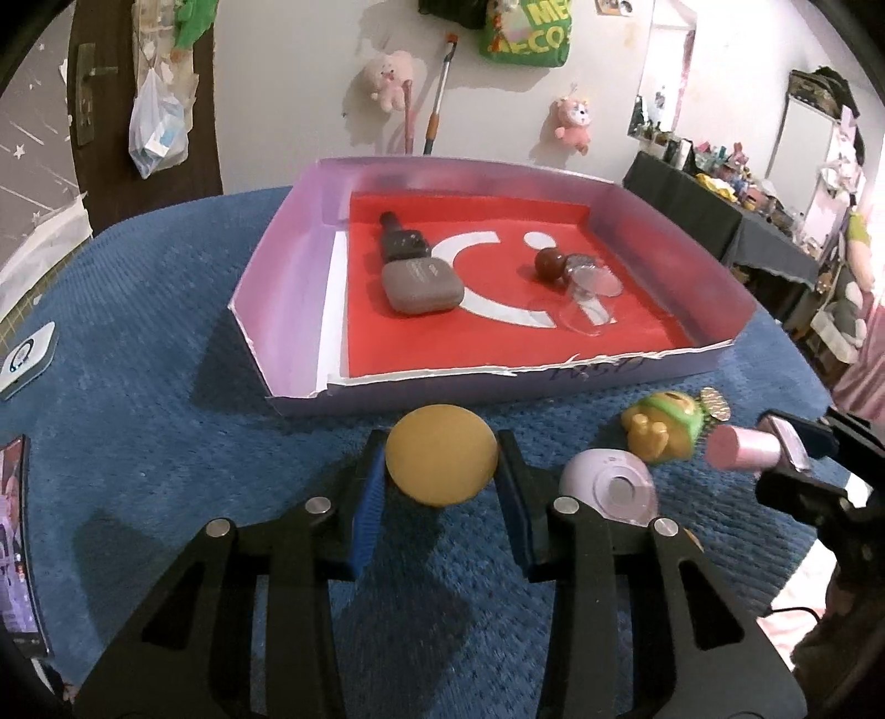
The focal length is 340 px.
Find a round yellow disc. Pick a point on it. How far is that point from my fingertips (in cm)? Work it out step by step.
Where the fingertips would meet: pixel (438, 443), depth ≈ 13.1 cm
Round yellow disc: pixel (441, 455), depth ≈ 10.8 cm
Ahead = object depth − fingertip depth = 10.8 − 13.1 = -2.3 cm
Right of the fingertips ≈ 0.1 cm
Down from the fingertips ≈ -0.2 cm
Distance = √(ahead² + right² + down²) = √((-2.3)² + 0.1² + (-0.2)²) = 2.3 cm
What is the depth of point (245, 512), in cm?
11.7
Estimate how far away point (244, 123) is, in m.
0.93
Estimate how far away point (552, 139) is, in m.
1.17
